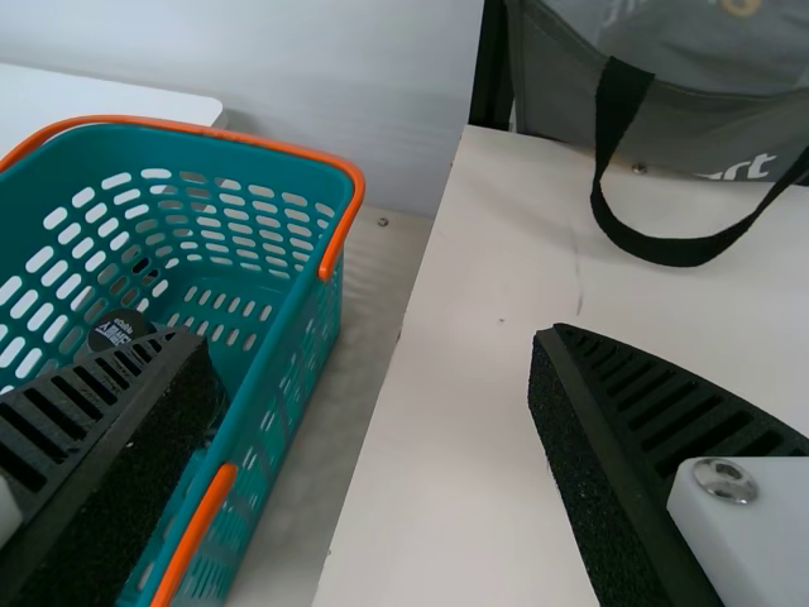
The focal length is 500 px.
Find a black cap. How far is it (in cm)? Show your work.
Pixel: (120, 329)
Edges: (87, 337), (144, 317)
Apparent size = sqrt((144 - 87)**2 + (337 - 317)**2) = 60 px
Real size ~ 3.8 cm
Distance from the camera = focal length * real size / apparent size = 500 * 3.8 / 60 = 31.7 cm
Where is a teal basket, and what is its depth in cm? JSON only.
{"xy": [190, 142], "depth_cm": 42.4}
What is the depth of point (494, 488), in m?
0.300
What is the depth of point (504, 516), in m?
0.291
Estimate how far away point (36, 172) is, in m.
0.378
